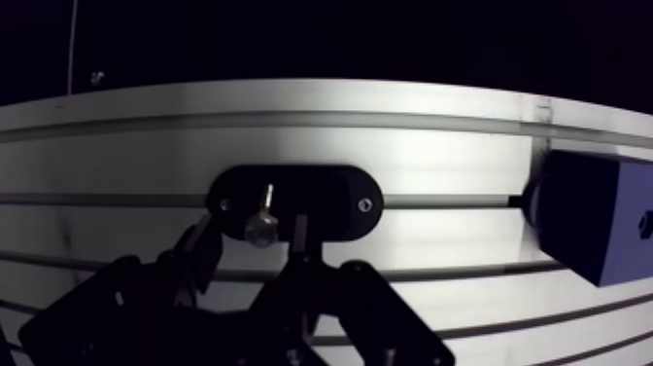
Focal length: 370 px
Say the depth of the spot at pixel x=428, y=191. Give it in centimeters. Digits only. 22.7
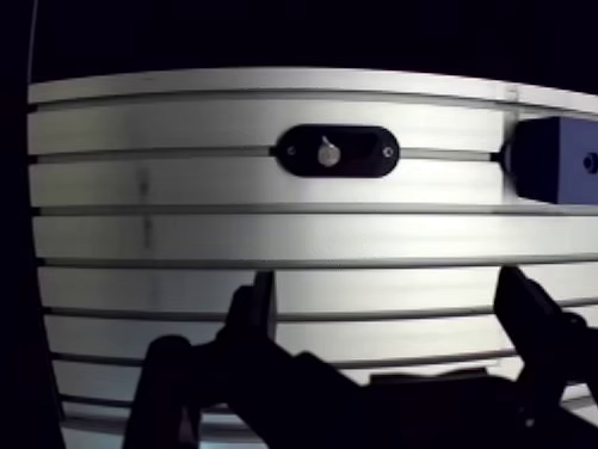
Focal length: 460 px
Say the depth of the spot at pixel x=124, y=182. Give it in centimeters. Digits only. 39.2
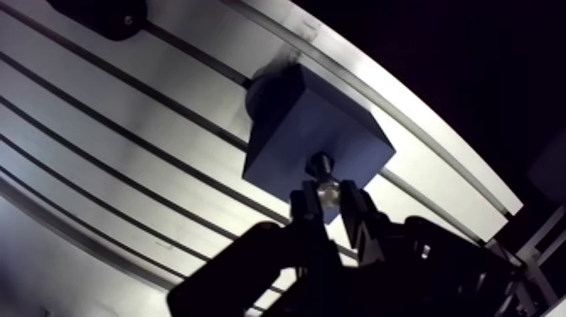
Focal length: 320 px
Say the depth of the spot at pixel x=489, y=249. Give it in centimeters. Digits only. 161.6
